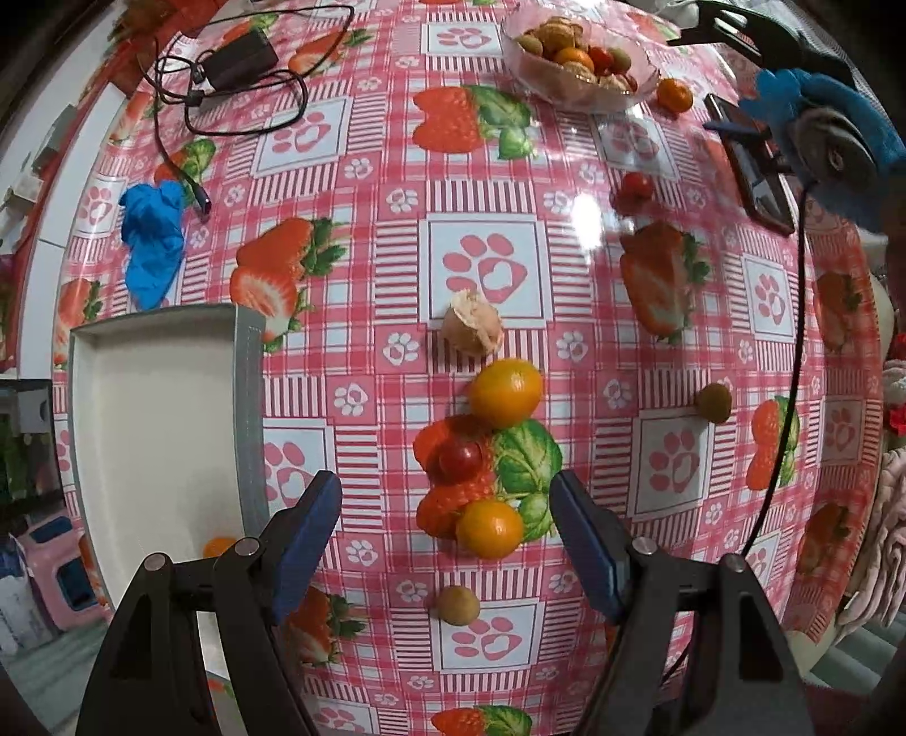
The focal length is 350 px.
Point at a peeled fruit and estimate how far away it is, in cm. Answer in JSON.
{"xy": [471, 332], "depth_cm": 16.3}
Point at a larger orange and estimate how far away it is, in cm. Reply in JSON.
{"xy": [505, 392], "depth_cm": 16.3}
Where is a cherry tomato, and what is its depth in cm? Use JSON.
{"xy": [460, 460], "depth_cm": 17.3}
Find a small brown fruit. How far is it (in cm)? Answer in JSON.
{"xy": [457, 604], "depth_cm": 17.2}
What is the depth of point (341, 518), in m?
0.19
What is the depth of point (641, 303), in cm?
19.0
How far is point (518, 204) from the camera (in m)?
0.19
